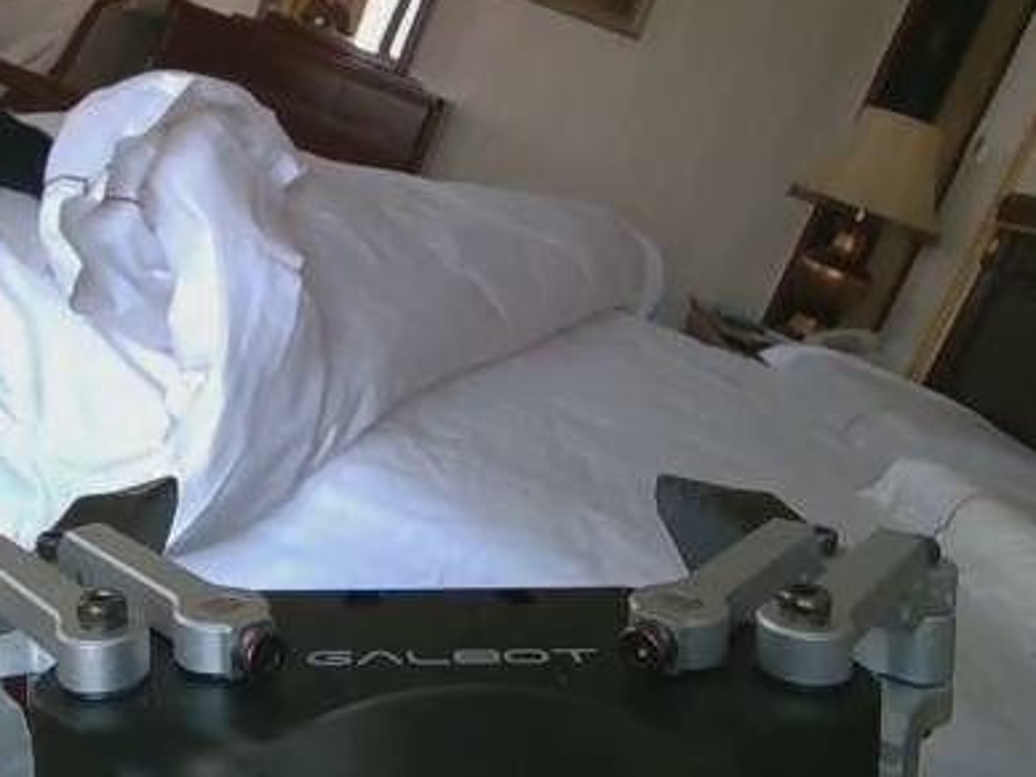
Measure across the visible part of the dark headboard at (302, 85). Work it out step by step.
Real size ~ 114.3 cm
Opposite edges: (168, 19), (429, 149)
Size in pixels = sqrt((429 - 168)**2 + (149 - 19)**2) = 292 px
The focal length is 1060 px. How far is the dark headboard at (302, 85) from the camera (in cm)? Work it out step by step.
Distance from the camera = focal length * real size / size in pixels = 1060 * 114.3 / 292 = 414.9 cm
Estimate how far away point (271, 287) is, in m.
0.959
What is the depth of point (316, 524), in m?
0.961
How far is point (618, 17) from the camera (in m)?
4.330
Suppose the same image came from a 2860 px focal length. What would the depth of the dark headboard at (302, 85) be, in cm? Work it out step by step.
Distance from the camera = focal length * real size / size in pixels = 2860 * 114.3 / 292 = 1119.5 cm
